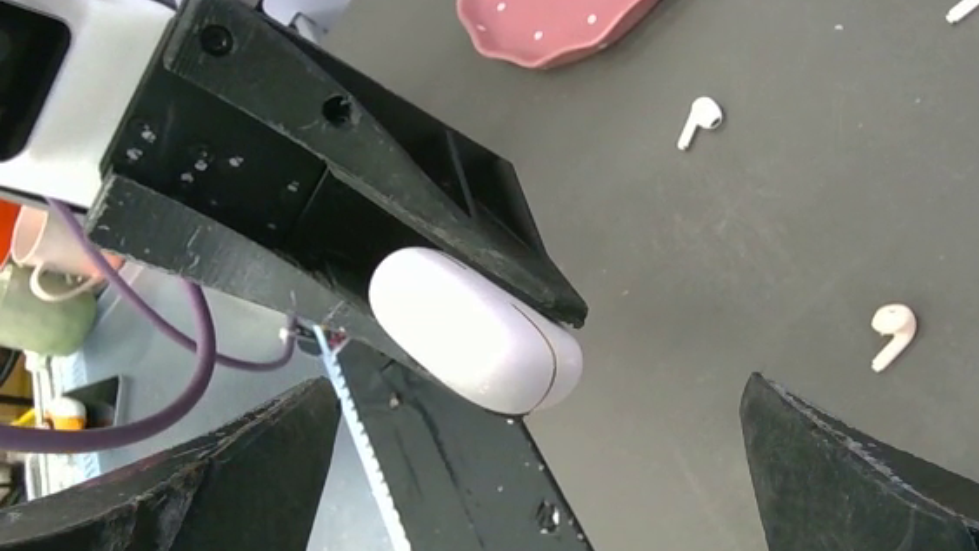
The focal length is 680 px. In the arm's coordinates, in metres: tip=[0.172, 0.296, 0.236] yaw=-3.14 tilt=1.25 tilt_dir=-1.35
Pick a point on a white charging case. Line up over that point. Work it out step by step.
White charging case: pixel (484, 345)
Going straight down, the gripper lands at: (554, 399)
Offset right in the image ≈ -0.011 m
Offset up in the image ≈ 0.011 m
Image right, in the arm's axes = (cos(yaw), sin(yaw)) = (cos(-3.14), sin(-3.14)) = (-1.000, -0.002)
Image up, in the arm's axes = (-sin(yaw), cos(yaw)) = (0.002, -1.000)
Move = offset right × image right + offset up × image up = -0.011 × (-1.000, -0.002) + 0.011 × (0.002, -1.000) = (0.011, -0.011) m
Target = tip + move = (0.172, 0.296) + (0.011, -0.011) = (0.183, 0.285) m
Length of the move = √(0.011² + (-0.011)²) = 0.016 m
Lined up to begin with (within 0.02 m)? 0.016 < 0.02, so yes
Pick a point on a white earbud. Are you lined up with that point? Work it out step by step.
White earbud: pixel (894, 318)
Going straight down, the gripper lands at: (554, 399)
Offset right in the image ≈ 0.054 m
Offset up in the image ≈ 0.061 m
Image right, in the arm's axes = (cos(yaw), sin(yaw)) = (cos(-3.14), sin(-3.14)) = (-1.000, -0.002)
Image up, in the arm's axes = (-sin(yaw), cos(yaw)) = (0.002, -1.000)
Move = offset right × image right + offset up × image up = 0.054 × (-1.000, -0.002) + 0.061 × (0.002, -1.000) = (-0.054, -0.061) m
Target = tip + move = (0.172, 0.296) + (-0.054, -0.061) = (0.118, 0.235) m
Length of the move = √((-0.054)² + (-0.061)²) = 0.081 m
Lined up (within 0.02 m)? 0.081 ≥ 0.02, so no
